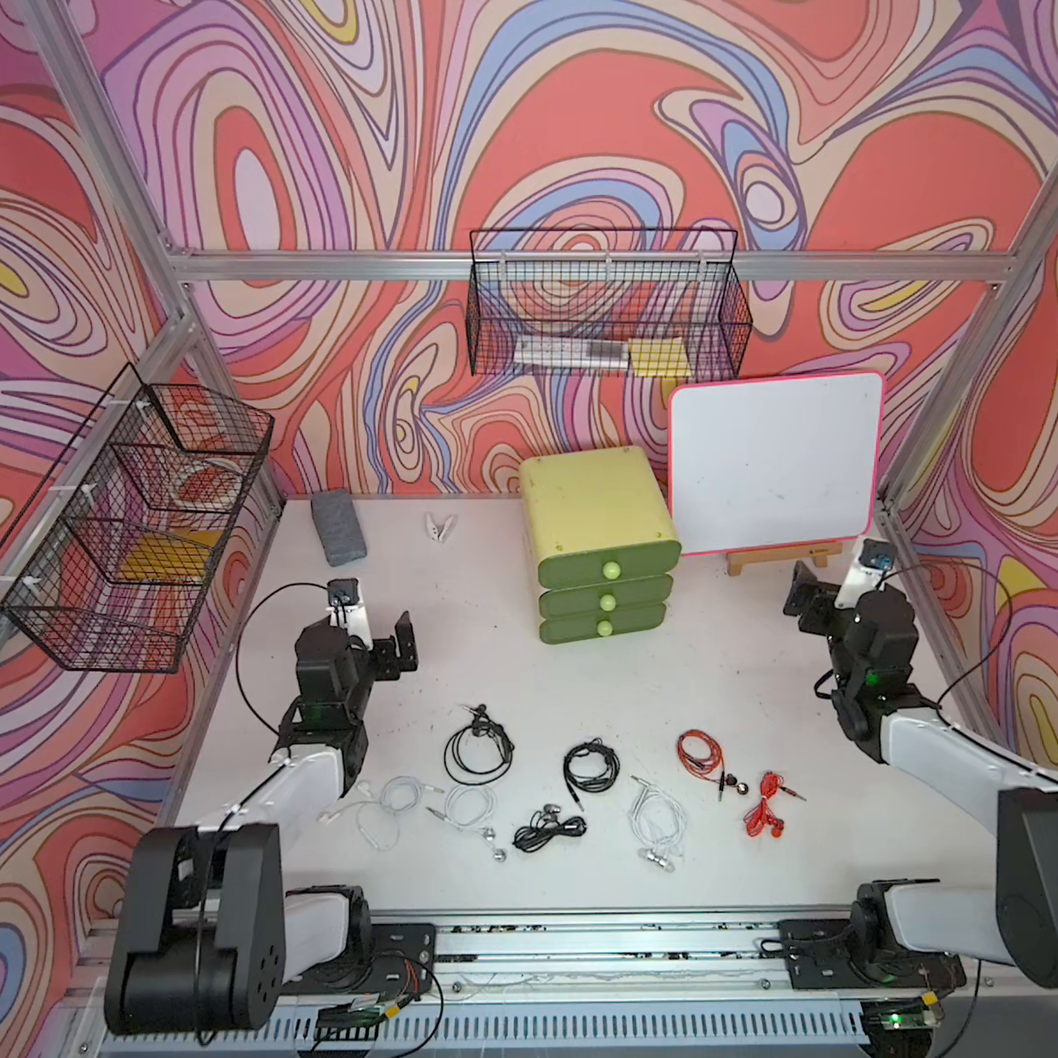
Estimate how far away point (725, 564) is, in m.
1.099
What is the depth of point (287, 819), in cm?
52.7
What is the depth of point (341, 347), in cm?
102.4
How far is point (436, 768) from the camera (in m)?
0.898
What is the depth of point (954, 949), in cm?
56.1
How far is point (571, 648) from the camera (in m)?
0.999
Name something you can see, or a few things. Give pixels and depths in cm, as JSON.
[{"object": "middle green drawer", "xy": [643, 592], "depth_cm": 93.4}, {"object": "red earphones coiled", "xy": [702, 756], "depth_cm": 90.9}, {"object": "top green drawer", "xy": [663, 558], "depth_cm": 87.5}, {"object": "yellow green drawer cabinet", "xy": [604, 546], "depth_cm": 86.2}, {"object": "grey sponge block", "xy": [337, 517], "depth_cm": 116.1}, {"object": "pink framed whiteboard", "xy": [755, 462], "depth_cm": 102.2}]
